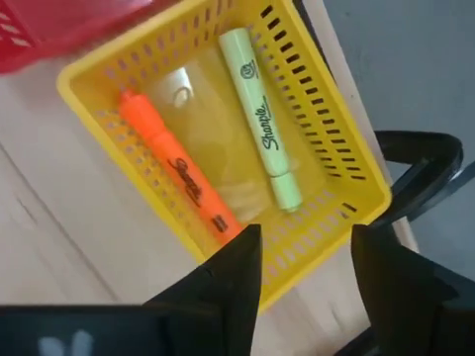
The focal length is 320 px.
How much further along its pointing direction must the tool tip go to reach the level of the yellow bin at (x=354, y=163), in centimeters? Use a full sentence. The approach-axis offset between the TCP and the yellow bin at (x=354, y=163) is 9.4 cm.
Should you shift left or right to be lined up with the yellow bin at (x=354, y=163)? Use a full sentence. To reach the yellow bin at (x=354, y=163), the hand has to go right.
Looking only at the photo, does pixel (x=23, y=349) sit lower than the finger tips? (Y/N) Y.
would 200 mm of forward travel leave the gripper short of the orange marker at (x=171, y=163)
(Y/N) N
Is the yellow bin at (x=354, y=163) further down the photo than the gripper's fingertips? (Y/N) N.
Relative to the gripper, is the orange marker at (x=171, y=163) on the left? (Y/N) Y
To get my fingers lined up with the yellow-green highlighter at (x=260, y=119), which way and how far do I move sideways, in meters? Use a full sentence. The sideways correction needed to align the end effector with the yellow-green highlighter at (x=260, y=119) is 0.021 m to the left.
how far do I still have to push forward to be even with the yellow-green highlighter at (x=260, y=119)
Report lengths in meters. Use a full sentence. Along where the gripper points, the separation between its tips and the yellow-green highlighter at (x=260, y=119) is 0.108 m.
